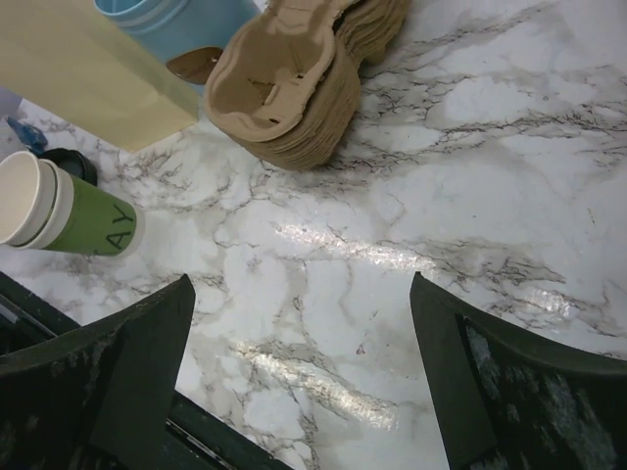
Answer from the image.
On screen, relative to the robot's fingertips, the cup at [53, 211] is higher.
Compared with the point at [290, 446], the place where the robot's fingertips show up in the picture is higher.
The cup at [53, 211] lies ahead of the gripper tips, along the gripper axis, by 15.6 cm.
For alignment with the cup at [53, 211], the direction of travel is left.
